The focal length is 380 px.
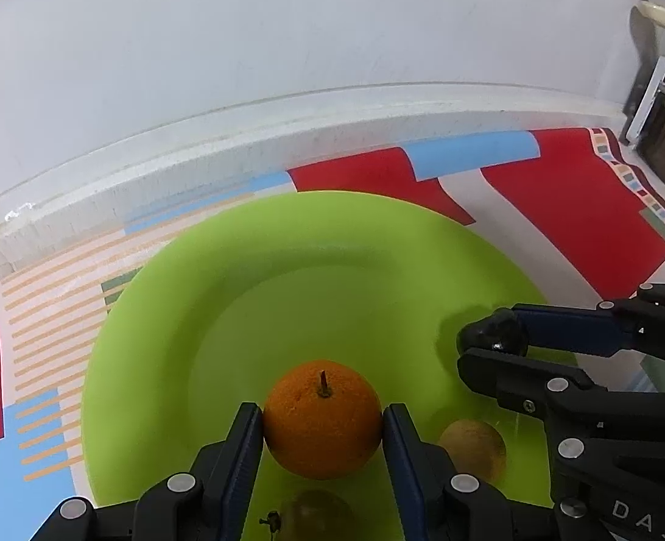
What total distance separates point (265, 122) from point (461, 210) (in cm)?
13.9

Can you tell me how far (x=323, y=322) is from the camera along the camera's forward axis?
0.171 meters

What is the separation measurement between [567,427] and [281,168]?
0.670ft

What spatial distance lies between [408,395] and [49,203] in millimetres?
219

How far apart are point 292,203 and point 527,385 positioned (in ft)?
0.488

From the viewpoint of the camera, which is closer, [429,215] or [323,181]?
[429,215]

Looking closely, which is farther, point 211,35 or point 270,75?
point 270,75

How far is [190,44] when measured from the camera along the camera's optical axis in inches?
6.38

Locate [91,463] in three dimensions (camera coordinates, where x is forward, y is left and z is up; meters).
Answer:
(0.104, 0.090, -0.069)

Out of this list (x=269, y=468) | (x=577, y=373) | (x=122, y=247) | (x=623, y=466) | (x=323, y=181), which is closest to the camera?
(x=623, y=466)

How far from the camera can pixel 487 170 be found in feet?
0.910

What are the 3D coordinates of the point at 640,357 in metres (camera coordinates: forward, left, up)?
(0.172, -0.196, -0.047)

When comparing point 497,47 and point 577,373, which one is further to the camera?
point 497,47

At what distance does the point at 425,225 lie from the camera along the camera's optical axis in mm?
200

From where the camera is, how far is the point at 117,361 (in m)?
0.136

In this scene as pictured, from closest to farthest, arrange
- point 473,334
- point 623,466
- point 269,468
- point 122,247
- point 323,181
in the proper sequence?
point 623,466
point 269,468
point 473,334
point 122,247
point 323,181

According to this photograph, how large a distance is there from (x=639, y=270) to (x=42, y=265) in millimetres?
421

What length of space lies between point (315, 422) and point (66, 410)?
12.7cm

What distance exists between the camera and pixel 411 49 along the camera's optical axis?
8.87 inches

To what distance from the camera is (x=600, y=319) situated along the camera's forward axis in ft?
0.381

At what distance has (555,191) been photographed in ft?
0.896

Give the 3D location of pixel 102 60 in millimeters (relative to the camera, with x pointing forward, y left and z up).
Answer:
(142, 114, 112)

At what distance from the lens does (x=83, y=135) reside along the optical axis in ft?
0.537
